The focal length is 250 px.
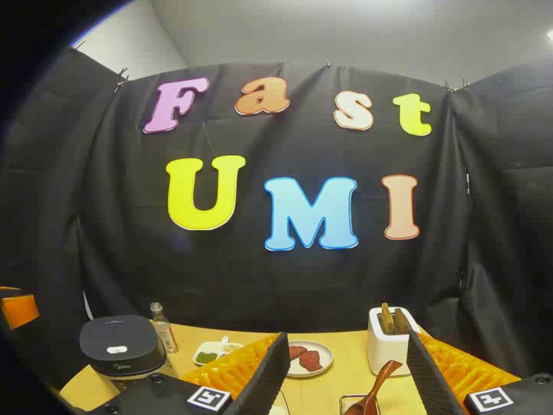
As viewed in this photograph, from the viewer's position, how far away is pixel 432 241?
2.925 ft

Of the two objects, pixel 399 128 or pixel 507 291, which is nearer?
pixel 507 291

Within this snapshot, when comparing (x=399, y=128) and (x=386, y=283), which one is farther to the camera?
(x=399, y=128)

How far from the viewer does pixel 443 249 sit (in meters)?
0.869

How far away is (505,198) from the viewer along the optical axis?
664 mm

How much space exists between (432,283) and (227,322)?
2.923 feet

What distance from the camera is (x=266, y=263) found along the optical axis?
2.969ft

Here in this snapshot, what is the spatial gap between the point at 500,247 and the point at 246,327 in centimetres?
111.4

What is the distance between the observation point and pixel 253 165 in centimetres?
94.8

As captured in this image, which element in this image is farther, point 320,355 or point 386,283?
point 386,283

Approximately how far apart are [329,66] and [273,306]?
1287 millimetres

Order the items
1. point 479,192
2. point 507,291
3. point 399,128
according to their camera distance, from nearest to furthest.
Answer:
point 507,291
point 479,192
point 399,128

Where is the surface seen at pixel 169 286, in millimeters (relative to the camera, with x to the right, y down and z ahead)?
(-457, 331, 887)

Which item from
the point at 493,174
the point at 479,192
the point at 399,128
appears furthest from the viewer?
the point at 399,128

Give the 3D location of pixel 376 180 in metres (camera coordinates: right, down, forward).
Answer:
(0.406, -0.133, 0.952)

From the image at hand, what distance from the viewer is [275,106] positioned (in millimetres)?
990

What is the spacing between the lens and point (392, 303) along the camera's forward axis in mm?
864

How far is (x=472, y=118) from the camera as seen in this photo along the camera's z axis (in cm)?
87.6

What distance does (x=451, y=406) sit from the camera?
40 millimetres

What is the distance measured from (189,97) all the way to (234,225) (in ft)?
2.326

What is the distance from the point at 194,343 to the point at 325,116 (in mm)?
1131

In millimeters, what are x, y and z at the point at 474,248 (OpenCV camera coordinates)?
(872, 190, 816)

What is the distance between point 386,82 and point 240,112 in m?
0.771
